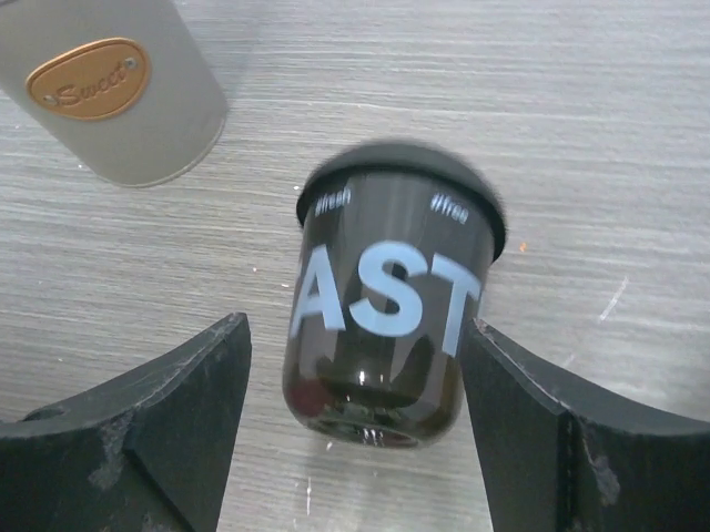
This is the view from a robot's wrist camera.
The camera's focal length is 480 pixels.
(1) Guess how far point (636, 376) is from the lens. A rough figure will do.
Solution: ~23 centimeters
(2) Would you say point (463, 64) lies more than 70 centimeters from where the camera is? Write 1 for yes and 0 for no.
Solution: 0
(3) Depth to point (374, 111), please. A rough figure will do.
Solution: ~32 centimeters
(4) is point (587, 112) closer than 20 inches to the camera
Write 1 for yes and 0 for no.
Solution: 1
